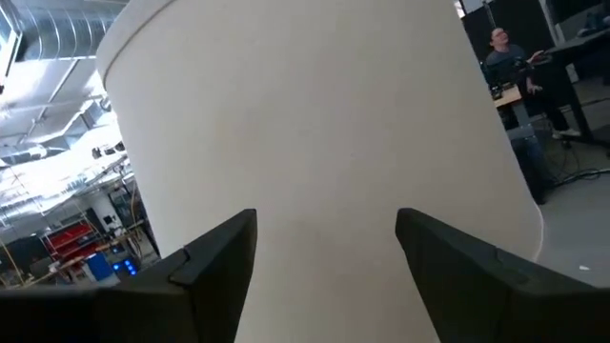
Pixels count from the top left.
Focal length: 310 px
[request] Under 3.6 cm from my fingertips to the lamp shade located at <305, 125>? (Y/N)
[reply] N
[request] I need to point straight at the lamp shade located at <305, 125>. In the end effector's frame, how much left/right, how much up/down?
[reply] left 1.0 cm, then up 2.2 cm
